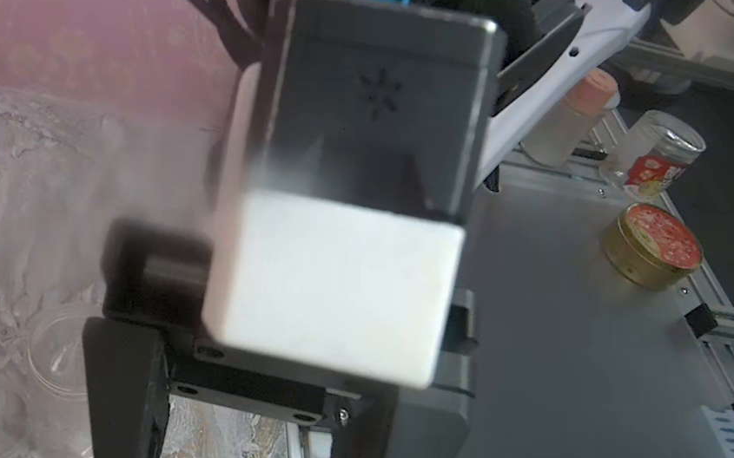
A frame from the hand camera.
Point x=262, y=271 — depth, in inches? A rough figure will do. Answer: Roughly 3 in.
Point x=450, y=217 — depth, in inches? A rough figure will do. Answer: Roughly 3 in.
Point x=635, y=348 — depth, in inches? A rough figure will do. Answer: Roughly 30 in.
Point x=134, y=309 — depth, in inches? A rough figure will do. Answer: Roughly 6 in.
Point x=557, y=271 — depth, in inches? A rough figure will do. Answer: Roughly 31 in.
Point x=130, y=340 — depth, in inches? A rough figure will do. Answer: Roughly 5 in.
